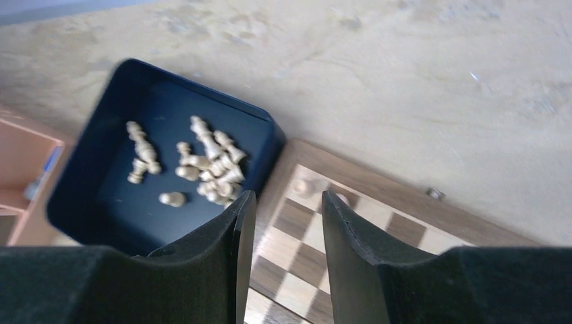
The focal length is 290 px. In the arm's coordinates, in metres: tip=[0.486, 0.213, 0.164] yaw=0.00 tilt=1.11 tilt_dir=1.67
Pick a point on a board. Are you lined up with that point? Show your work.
Board: at (430, 224)
Going straight down, the gripper lands at: (320, 211)
Offset right in the image ≈ 0.096 m
Offset up in the image ≈ -0.014 m
Image right, in the arm's axes = (cos(yaw), sin(yaw)) = (cos(0.00), sin(0.00)) = (1.000, 0.000)
Image up, in the arm's axes = (-sin(yaw), cos(yaw)) = (0.000, 1.000)
Move = offset right × image right + offset up × image up = 0.096 × (1.000, 0.000) + (-0.014) × (0.000, 1.000) = (0.096, -0.014) m
Goal = tip + move = (0.486, 0.213) + (0.096, -0.014) = (0.582, 0.199) m
Distance to move = √(0.096² + (-0.014)²) = 0.097 m
Lined up (within 0.02 m)? 0.097 ≥ 0.02, so no
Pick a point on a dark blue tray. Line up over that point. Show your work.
Dark blue tray: at (106, 210)
Going straight down, the gripper lands at: (320, 211)
Offset right in the image ≈ -0.245 m
Offset up in the image ≈ 0.003 m
Image right, in the arm's axes = (cos(yaw), sin(yaw)) = (cos(0.00), sin(0.00)) = (1.000, 0.000)
Image up, in the arm's axes = (-sin(yaw), cos(yaw)) = (0.000, 1.000)
Move = offset right × image right + offset up × image up = -0.245 × (1.000, 0.000) + 0.003 × (0.000, 1.000) = (-0.245, 0.003) m
Goal = tip + move = (0.486, 0.213) + (-0.245, 0.003) = (0.241, 0.216) m
Distance to move = √((-0.245)² + 0.003²) = 0.245 m
Lined up already (within 0.02 m)? 0.245 ≥ 0.02, so no
